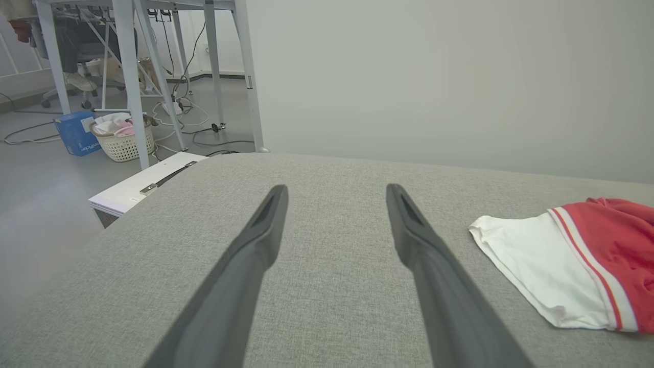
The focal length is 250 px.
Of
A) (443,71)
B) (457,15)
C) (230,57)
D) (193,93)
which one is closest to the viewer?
(457,15)

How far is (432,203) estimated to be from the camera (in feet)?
1.100

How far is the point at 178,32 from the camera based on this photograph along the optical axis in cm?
210.5

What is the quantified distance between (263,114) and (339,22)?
12.39 inches

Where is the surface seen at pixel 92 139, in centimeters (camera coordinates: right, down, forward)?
(-123.5, -19.1, 126.8)

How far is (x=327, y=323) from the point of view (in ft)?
0.667

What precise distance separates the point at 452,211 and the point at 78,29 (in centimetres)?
263.2

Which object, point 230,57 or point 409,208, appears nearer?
point 409,208

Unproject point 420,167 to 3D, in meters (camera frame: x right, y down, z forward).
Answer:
(0.166, -0.015, 0.439)

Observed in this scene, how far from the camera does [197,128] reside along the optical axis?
1604 mm

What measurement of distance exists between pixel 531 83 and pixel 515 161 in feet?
0.646

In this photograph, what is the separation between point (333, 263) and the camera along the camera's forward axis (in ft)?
0.825

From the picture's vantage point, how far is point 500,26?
1.630ft

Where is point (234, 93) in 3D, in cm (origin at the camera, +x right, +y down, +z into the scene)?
(-90.5, -81.2, 244.0)

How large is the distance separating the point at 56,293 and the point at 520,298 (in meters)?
0.442

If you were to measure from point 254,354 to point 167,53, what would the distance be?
2812mm

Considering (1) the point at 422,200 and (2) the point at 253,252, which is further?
(1) the point at 422,200

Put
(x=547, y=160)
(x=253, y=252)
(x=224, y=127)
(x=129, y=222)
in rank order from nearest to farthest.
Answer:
1. (x=253, y=252)
2. (x=129, y=222)
3. (x=547, y=160)
4. (x=224, y=127)

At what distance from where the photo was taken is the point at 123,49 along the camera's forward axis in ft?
2.674

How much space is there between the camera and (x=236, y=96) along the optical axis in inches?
91.88

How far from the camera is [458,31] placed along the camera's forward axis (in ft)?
1.699

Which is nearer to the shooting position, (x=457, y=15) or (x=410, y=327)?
(x=410, y=327)

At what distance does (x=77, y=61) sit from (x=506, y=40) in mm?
2612
